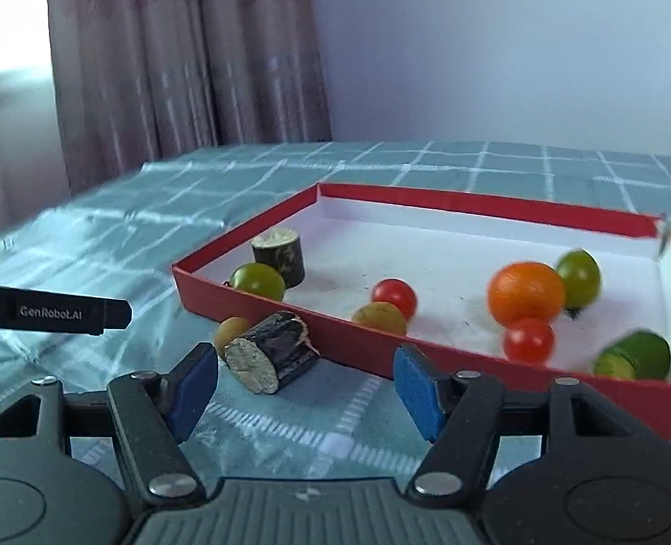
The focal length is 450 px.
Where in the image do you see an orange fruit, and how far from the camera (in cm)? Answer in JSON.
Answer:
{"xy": [526, 293], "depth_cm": 22.3}

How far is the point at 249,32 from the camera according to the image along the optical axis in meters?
1.19

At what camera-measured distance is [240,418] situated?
0.682ft

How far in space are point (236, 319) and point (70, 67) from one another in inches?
35.49

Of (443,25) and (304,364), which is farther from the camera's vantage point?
(443,25)

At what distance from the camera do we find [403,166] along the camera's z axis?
558 millimetres

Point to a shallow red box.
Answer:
(439, 362)

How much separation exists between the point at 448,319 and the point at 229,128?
104.8 centimetres

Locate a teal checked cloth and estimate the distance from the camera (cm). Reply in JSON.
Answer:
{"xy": [251, 434], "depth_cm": 19.8}

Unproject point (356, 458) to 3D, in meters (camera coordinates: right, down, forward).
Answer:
(0.010, 0.079, 0.181)

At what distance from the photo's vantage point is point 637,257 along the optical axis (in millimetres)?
288

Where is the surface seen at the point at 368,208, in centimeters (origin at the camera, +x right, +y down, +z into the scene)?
(3.0, -5.7, 40.2)

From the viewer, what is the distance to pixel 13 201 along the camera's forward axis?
866 mm

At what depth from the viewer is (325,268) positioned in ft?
1.10

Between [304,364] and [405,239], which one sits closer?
[304,364]

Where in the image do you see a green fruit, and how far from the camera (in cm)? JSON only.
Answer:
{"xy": [259, 280], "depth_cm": 27.5}

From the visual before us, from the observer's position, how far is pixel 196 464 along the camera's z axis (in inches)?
7.12

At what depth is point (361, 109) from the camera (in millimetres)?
1360

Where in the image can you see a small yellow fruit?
(231, 332)

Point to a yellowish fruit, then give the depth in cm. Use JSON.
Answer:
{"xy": [379, 317], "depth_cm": 22.9}

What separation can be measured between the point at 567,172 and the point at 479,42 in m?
0.73

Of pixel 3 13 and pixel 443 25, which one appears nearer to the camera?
pixel 3 13

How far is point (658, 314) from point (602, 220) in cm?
9.6
